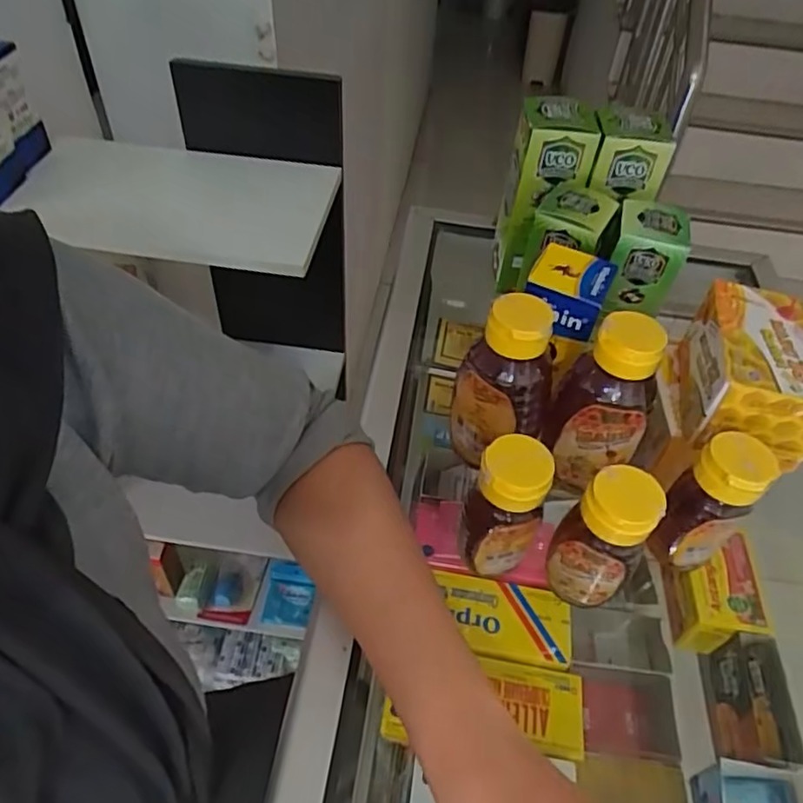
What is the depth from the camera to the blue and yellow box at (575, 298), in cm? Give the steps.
Edge pixels: (586, 253), (555, 335)
Physical span across the line of sight ≈ 6.2 cm
Span in the image = √((586 − 555)² + (335 − 253)²) = 88 px
Focal length ≈ 630 px
Distance from the camera = focal length × physical span ÷ span in the image = 630 × 6.2 ÷ 88 = 44.4 cm
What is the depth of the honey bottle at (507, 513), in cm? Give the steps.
Edge pixels: (527, 435), (480, 576)
Physical span across the line of sight ≈ 8.7 cm
Span in the image = √((527 − 480)² + (576 − 435)²) = 149 px
Distance from the camera = focal length × physical span ÷ span in the image = 630 × 8.7 ÷ 149 = 36.8 cm
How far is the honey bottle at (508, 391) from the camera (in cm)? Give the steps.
Edge pixels: (506, 293), (477, 468)
Physical span across the line of sight ≈ 11.7 cm
Span in the image = √((506 − 477)² + (468 − 293)²) = 177 px
Distance from the camera = focal length × physical span ÷ span in the image = 630 × 11.7 ÷ 177 = 41.6 cm
